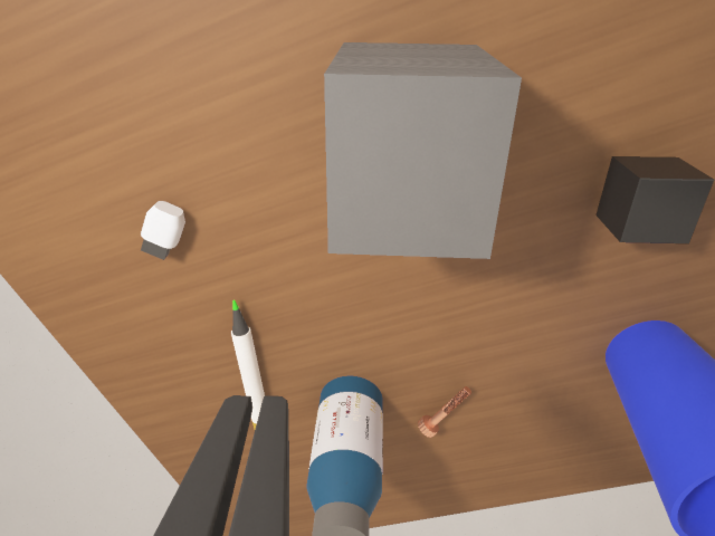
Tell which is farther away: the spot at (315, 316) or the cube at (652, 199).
The spot at (315, 316).
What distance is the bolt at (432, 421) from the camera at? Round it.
About 13 inches.
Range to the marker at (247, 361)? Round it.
About 12 inches.
